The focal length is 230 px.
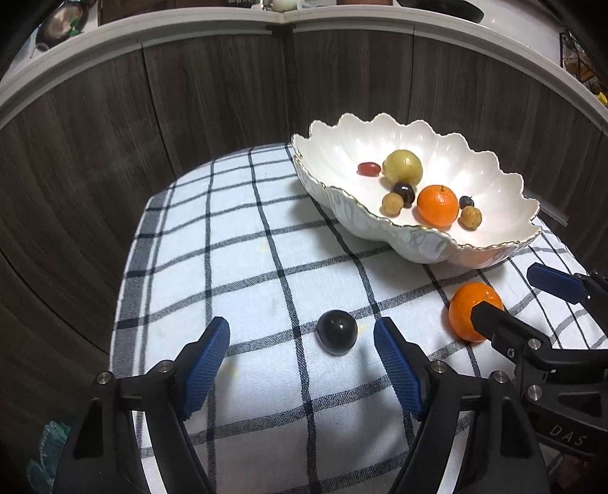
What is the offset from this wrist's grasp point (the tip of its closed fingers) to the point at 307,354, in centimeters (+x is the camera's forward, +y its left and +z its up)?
(1.0, -0.4, -2.7)

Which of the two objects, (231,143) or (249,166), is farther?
(231,143)

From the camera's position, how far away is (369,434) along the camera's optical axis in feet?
0.33

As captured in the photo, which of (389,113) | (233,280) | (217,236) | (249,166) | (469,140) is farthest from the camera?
(389,113)

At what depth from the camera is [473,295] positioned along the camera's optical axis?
0.12m

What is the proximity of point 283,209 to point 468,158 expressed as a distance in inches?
10.95

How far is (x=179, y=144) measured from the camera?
15.84 inches

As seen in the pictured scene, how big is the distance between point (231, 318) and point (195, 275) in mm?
57

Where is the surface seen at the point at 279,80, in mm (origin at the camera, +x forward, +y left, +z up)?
(552, 65, 537)

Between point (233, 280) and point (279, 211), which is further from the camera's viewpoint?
point (279, 211)

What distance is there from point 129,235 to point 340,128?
1.420ft

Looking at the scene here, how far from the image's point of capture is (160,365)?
0.07 meters

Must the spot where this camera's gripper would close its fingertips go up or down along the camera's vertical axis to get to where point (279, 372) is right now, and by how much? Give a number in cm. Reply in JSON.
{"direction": "down", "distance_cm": 3.6}

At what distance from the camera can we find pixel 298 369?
0.439ft

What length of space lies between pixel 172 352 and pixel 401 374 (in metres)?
0.15

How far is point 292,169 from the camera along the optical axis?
0.31m

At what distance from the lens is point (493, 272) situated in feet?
0.57

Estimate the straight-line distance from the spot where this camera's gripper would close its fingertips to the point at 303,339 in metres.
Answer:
0.03

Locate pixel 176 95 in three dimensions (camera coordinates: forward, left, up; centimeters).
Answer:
(33.4, 25.0, 32.7)

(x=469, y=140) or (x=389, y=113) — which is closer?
(x=469, y=140)

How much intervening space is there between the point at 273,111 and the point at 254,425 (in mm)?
731

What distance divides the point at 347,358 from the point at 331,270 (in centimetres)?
7.3

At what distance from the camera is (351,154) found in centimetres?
28.6

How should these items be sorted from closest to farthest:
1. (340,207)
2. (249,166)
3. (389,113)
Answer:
(340,207) < (249,166) < (389,113)

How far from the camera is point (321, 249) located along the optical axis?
0.20 metres

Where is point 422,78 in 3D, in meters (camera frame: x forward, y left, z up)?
(0.383, -0.298, 0.439)

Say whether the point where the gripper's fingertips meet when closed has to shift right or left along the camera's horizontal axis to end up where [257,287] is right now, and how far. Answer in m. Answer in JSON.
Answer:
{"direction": "left", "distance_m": 0.033}
